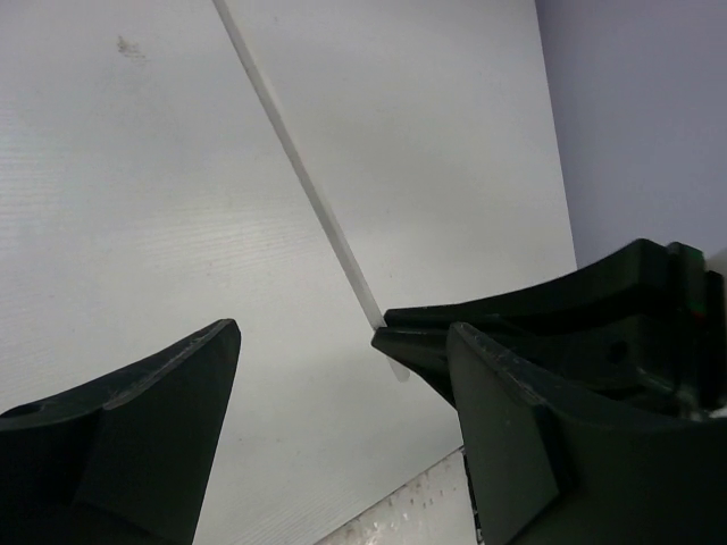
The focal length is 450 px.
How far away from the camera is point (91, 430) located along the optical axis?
68 millimetres

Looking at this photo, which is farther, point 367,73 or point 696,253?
point 367,73

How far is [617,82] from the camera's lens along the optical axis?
66.7 centimetres

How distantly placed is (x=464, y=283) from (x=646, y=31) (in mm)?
464

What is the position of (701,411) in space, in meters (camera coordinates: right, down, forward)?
(0.102, 0.039, 0.131)

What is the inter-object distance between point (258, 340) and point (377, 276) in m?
0.145

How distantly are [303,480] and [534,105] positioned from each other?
0.609 meters

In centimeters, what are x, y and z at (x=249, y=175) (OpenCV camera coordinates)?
(-9.4, -8.9, 38.1)

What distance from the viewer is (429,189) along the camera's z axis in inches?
20.40

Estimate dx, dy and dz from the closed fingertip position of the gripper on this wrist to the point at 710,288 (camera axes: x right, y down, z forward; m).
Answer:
(0.125, -0.014, 0.000)

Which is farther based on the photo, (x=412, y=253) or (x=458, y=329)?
(x=412, y=253)

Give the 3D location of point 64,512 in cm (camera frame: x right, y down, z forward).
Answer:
(-4.4, 3.5, 6.5)

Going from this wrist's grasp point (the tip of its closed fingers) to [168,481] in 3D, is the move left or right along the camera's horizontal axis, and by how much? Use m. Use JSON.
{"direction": "left", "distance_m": 0.036}

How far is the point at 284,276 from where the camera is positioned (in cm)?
39.8

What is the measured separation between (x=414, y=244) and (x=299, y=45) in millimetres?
232

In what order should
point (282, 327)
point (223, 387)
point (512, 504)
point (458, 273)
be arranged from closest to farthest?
point (512, 504) → point (223, 387) → point (282, 327) → point (458, 273)

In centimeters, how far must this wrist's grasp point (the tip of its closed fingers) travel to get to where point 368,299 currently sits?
30.1

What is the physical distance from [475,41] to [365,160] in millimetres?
275

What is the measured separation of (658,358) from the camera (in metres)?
0.131

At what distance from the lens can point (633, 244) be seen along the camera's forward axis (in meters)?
0.153

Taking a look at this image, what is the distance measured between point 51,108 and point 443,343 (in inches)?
11.90

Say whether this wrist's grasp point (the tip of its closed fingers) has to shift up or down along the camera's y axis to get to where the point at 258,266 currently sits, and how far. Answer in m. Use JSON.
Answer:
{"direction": "up", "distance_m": 0.028}

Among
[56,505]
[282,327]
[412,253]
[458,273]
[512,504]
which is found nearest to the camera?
[56,505]

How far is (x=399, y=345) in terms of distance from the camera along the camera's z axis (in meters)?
0.202

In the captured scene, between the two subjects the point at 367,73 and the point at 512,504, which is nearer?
the point at 512,504

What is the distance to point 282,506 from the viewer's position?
38.3 cm

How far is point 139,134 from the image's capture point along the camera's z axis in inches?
12.96
